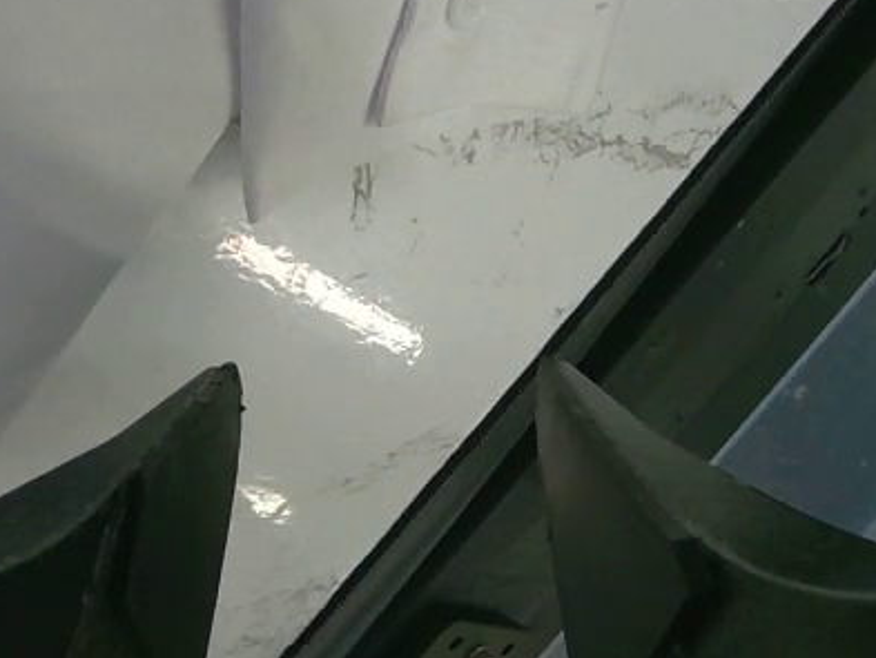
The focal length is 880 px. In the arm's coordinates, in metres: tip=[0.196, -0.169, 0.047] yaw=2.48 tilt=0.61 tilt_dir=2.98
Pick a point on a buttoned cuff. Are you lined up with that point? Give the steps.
Buttoned cuff: at (471, 1)
Where the gripper would land if lowered straight down: (277, 265)
Offset right in the picture ≈ 0.036 m
Offset up in the picture ≈ 0.052 m
Picture right, in the arm's axes = (cos(yaw), sin(yaw)) = (cos(2.48), sin(2.48)) = (-0.789, 0.614)
Picture up, in the arm's axes = (-sin(yaw), cos(yaw)) = (-0.614, -0.789)
Move = offset right × picture right + offset up × picture up = 0.036 × (-0.789, 0.614) + 0.052 × (-0.614, -0.789) = (-0.060, -0.019) m
New position = tip + move = (0.196, -0.169) + (-0.060, -0.019) = (0.136, -0.188) m
Distance to move = √((-0.060)² + (-0.019)²) = 0.063 m
Lined up (within 0.02 m)? 0.063 ≥ 0.02, so no
